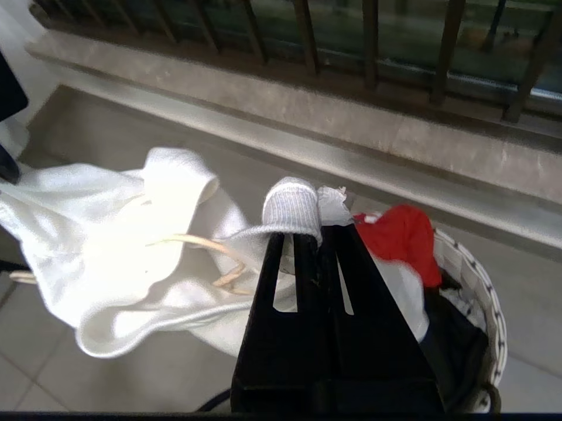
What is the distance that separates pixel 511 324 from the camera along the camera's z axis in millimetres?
830

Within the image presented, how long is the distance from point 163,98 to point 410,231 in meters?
0.847

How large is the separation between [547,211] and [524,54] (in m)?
0.332

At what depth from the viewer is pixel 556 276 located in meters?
0.838

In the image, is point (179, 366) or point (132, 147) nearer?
point (179, 366)

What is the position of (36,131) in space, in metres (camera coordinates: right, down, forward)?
(-0.891, -0.286, 1.358)

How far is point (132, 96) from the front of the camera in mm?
1183

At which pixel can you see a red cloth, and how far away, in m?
(399,240), 0.578 m

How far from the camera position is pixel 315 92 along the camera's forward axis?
2.801 ft

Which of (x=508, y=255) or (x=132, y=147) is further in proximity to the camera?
(x=132, y=147)

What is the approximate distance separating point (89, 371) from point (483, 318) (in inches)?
36.26

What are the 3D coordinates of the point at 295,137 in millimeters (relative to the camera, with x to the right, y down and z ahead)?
(36, -183, 950)

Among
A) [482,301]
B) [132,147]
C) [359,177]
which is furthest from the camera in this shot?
[132,147]

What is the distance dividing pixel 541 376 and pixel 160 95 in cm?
117.4

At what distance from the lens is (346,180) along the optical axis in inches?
40.05

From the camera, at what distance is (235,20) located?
804 millimetres

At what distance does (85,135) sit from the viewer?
4.224 feet

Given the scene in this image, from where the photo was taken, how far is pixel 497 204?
2.658 feet
